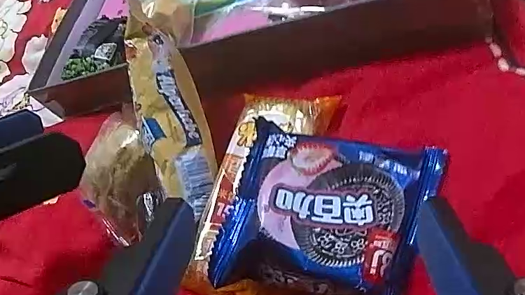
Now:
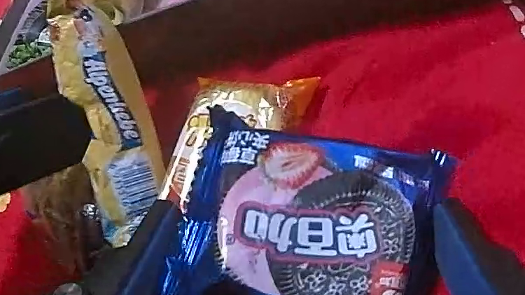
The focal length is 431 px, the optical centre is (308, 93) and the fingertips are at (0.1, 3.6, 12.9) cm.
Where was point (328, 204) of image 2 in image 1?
[338, 186]
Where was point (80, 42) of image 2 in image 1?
[153, 61]
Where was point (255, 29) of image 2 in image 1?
[291, 58]
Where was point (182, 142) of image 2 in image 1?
[233, 143]
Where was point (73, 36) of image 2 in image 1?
[148, 56]
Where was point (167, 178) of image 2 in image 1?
[221, 169]
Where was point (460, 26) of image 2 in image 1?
[450, 59]
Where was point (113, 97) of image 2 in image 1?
[180, 105]
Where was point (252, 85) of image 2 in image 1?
[289, 100]
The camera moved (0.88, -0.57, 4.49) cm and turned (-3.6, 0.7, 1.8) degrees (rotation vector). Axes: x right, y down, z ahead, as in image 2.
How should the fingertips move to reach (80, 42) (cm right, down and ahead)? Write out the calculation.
In image 1: (153, 61)
Lens distortion: too large to triangulate
Depth ≈ 13.5 cm
Right of the camera ≈ -8.0 cm
Down from the camera ≈ -1.8 cm
From the fingertips = (right, down, depth) - fingertips = (-8.0, -1.8, 13.5) - (0.1, 3.6, 12.9) = (-8.1, -5.4, 0.6) cm
Would closing now pinch that exact spot? no
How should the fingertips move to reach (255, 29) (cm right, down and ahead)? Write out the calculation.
In image 1: (291, 58)
Lens distortion: small
With the camera's turn undone = (291, 58) rotated by (3.6, -0.7, -1.8) degrees = (284, 31)
Disparity in x = 284 - 255 = 29 px
Pixels from centre = 284 - 308 = -24 px
Depth = (focal length * move right - pixels from centre * move ahead) / disparity = (431 * 0.88 - (-24) * 4.49) / 29 = (379.28 - (-107.76)) / 29 = 487.04 / 29 = 16.8 cm
Right of the camera = (x - centre x) * depth / focal length = (255 - 308) * 16.8 / 431 = -2.1 cm
Down from the camera = (y - centre y) * depth / focal length = (29 - 93) * 16.8 / 431 = -2.5 cm
From the fingertips = (right, down, depth) - fingertips = (-2.1, -2.5, 16.8) - (0.1, 3.6, 12.9) = (-2.2, -6.1, 3.9) cm
Would closing now pinch that exact spot? no
